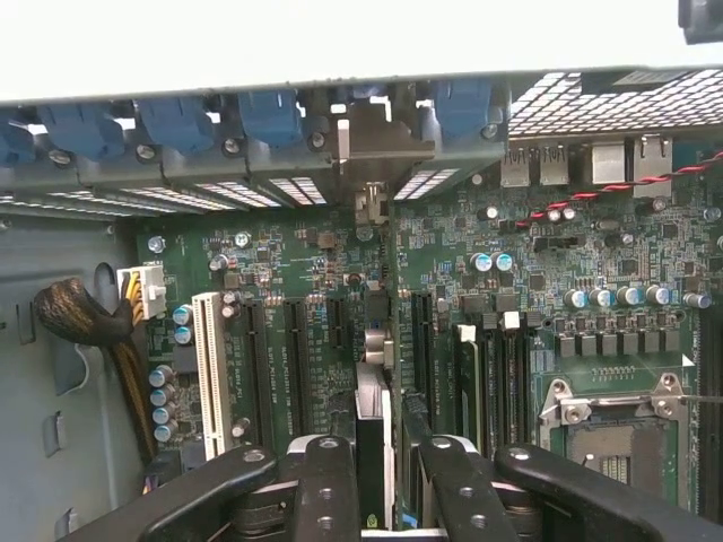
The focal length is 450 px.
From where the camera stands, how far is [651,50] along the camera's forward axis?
0.212 feet

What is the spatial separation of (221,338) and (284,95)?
5.85 inches

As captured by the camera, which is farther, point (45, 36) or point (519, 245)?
point (519, 245)

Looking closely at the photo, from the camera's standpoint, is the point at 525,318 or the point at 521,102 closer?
the point at 521,102

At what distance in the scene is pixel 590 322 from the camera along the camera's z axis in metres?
0.219

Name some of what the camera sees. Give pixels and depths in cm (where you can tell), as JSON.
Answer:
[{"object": "CPU socket", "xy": [617, 418], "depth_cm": 22.1}, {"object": "gpu", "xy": [375, 395]}, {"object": "green motherboard", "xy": [293, 259], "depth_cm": 21.5}]

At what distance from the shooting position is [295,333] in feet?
0.686

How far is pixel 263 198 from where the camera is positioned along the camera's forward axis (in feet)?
0.548

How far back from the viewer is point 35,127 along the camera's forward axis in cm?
10.0

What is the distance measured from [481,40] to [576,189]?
0.164m

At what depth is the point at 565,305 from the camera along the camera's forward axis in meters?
0.218

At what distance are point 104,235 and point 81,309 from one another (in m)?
0.062

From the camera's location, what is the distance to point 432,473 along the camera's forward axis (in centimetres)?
9.4

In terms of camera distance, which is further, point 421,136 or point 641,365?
point 641,365

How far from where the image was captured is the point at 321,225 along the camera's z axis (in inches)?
8.44

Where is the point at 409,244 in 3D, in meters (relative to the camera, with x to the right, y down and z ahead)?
(0.024, -0.016, 0.216)

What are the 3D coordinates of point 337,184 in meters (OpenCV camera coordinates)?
(-0.007, -0.029, 0.141)

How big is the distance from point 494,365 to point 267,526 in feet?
0.483
